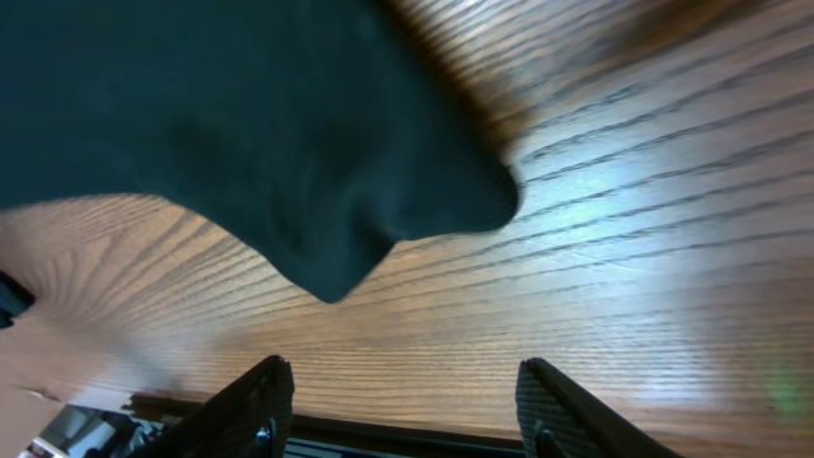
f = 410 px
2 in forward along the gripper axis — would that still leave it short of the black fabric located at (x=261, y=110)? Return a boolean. true
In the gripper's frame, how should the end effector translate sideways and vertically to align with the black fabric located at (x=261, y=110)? You'd move 55 mm to the left and 46 mm up.
